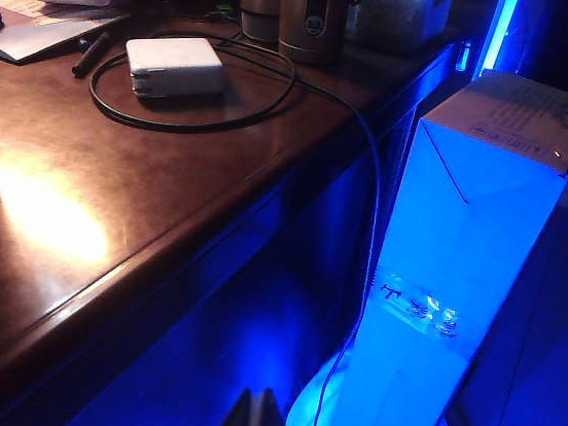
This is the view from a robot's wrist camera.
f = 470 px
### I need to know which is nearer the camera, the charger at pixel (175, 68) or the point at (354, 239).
The charger at pixel (175, 68), by the look of it.

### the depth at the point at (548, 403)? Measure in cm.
That's 106.4cm.

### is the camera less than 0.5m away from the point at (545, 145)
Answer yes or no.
yes

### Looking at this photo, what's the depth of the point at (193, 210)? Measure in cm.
The depth is 30.0cm.

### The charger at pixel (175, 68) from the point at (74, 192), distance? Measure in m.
Estimated: 0.159m.

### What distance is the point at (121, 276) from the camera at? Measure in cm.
Somewhere near 25.3cm.

